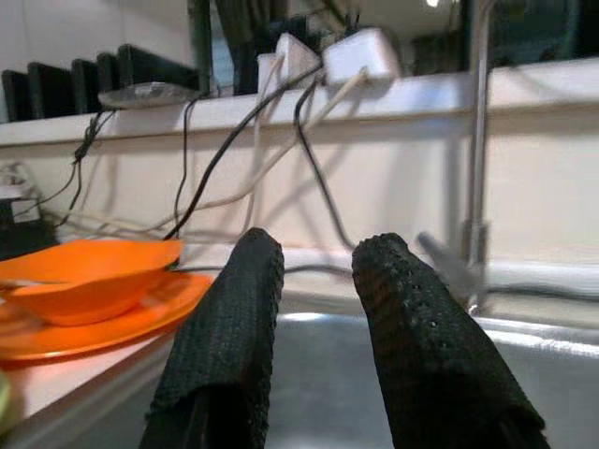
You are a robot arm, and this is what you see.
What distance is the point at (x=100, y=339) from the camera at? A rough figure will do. approx. 34 centimetres
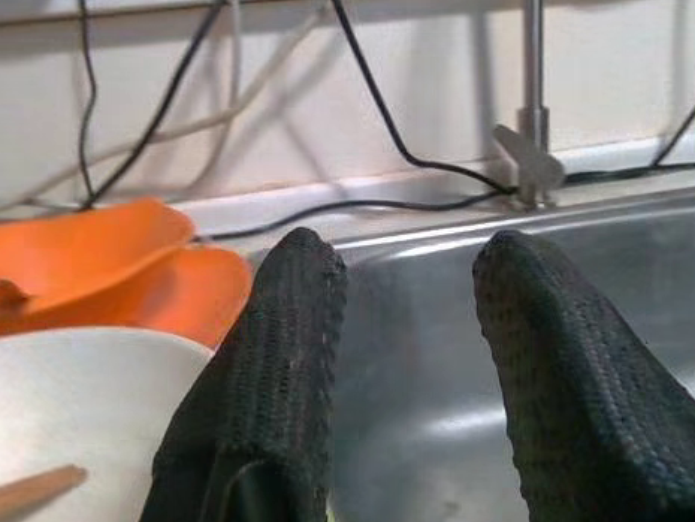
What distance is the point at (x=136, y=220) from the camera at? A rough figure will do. approx. 42 centimetres
